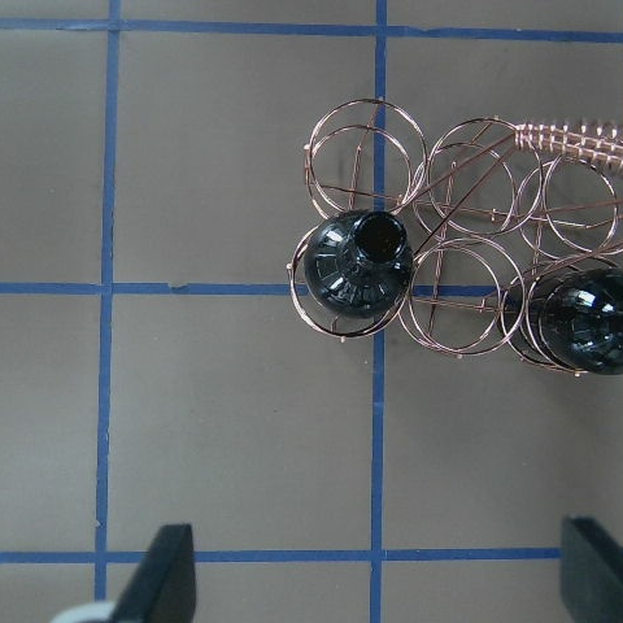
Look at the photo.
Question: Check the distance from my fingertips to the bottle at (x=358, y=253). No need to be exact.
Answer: Something like 6 inches.

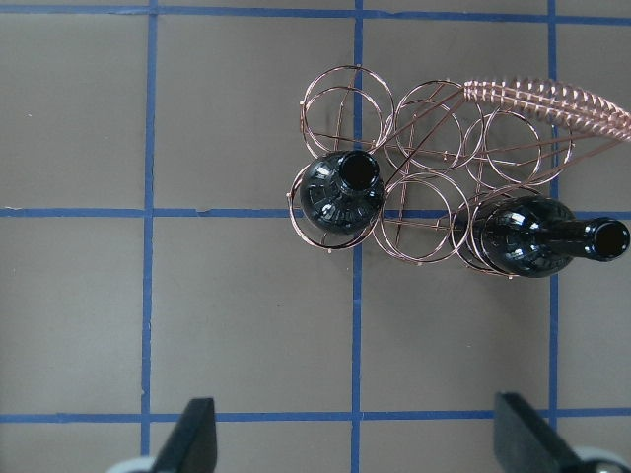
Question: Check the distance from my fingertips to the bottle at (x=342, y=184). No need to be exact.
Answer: Something like 6 inches.

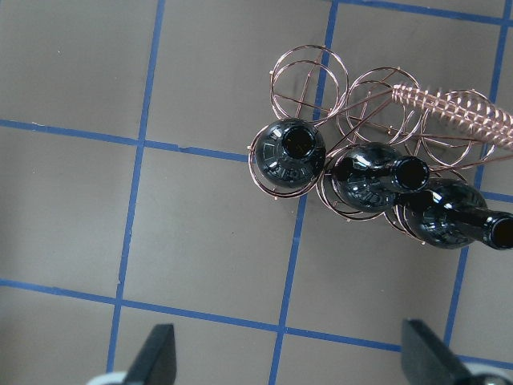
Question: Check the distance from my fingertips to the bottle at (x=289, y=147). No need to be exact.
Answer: Something like 6 inches.

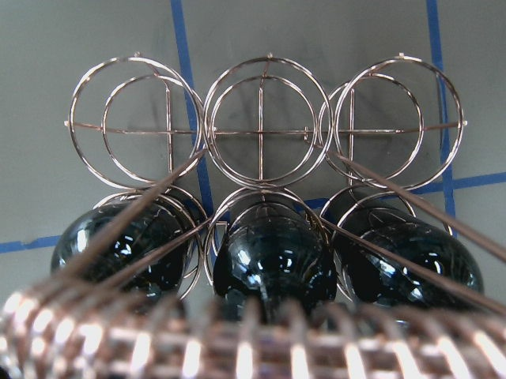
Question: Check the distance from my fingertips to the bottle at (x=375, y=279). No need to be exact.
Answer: Something like 3 inches.

